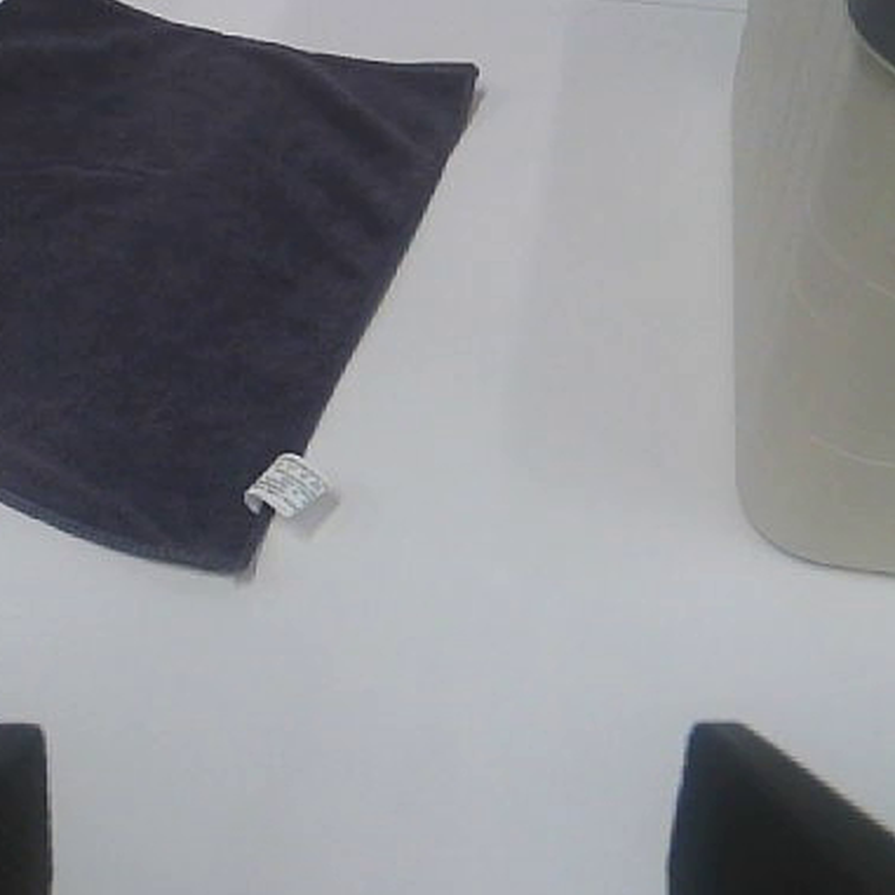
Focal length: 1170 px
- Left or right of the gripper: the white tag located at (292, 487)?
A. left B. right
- A
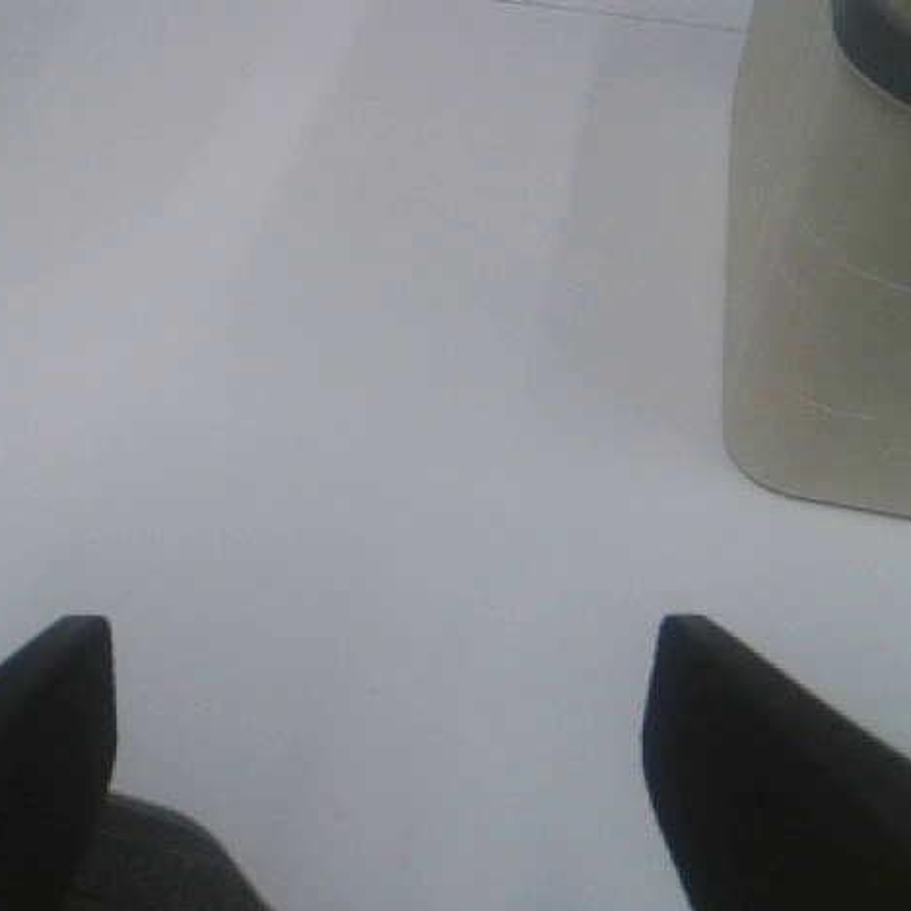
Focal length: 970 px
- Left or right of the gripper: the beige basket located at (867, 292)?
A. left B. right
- B
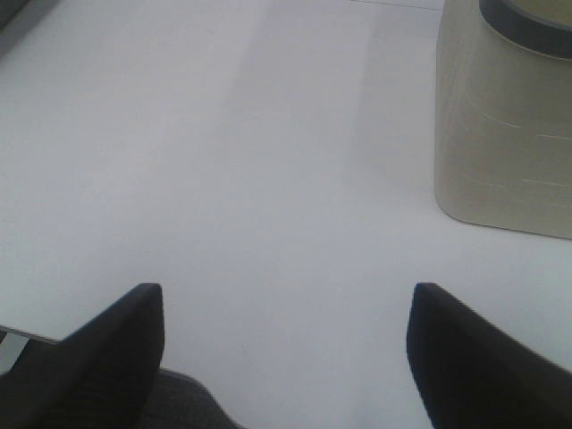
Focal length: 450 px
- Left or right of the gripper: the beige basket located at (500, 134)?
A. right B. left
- A
